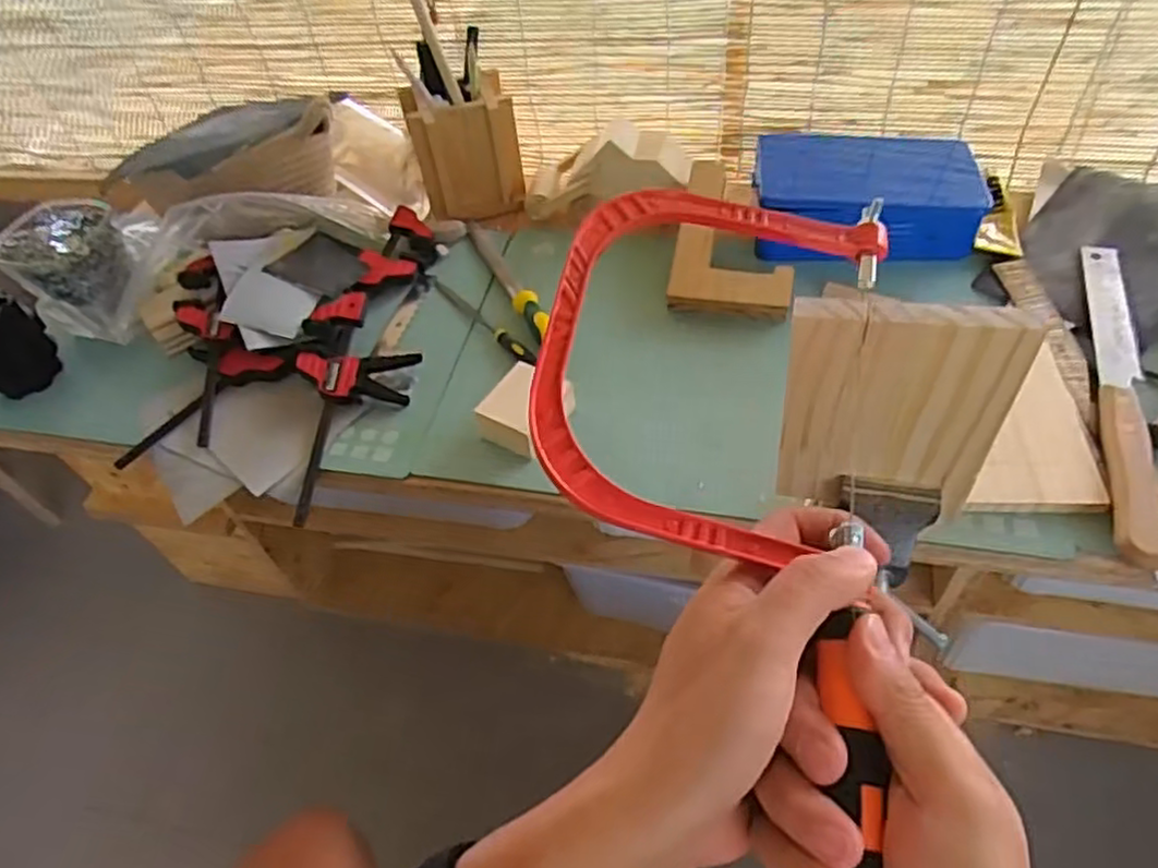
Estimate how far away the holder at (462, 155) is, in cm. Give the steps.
Endpoints: (481, 72), (511, 214)
Physical size ≈ 14.3 cm
Size in the image = √((511 − 481)² + (214 − 72)²) = 145 px
Focal length ≈ 760 px
Depth = focal length × physical size / size in the image = 760 × 14.3 / 145 = 75.0 cm
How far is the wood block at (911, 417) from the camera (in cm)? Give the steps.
Endpoints: (792, 311), (1044, 341)
Physical size ≈ 12.4 cm
Size in the image = √((1044 − 792)² + (341 − 311)²) = 254 px
Depth = focal length × physical size / size in the image = 760 × 12.4 / 254 = 37.1 cm
